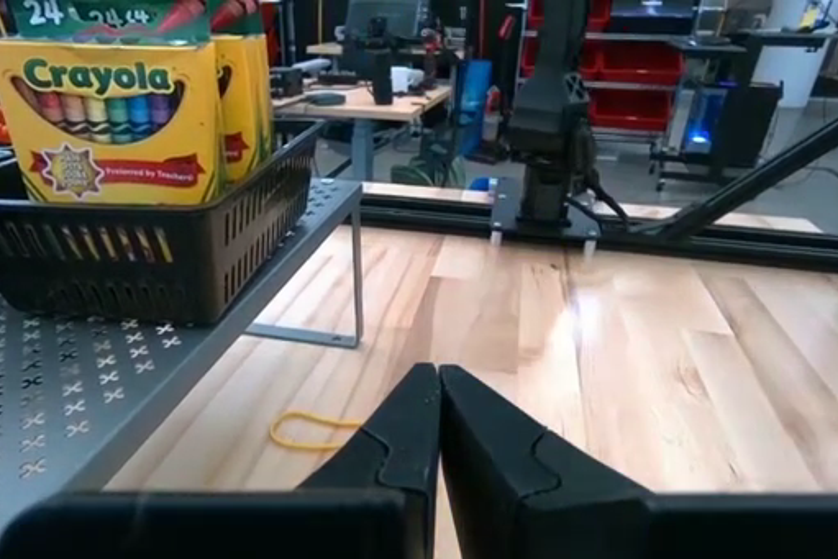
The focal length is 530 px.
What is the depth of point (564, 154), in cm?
57.7
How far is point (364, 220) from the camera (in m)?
0.678
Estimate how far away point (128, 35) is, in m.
0.195
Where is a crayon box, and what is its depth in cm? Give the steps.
Position in the image: (109, 105)
Endpoints: (7, 120), (217, 124)
Size in pixels = √((217 − 7)² + (124 − 120)²) = 210 px
Real size ≈ 7.4 cm
Depth = focal length × real size ÷ size in pixels = 530 × 7.4 ÷ 210 = 18.7 cm
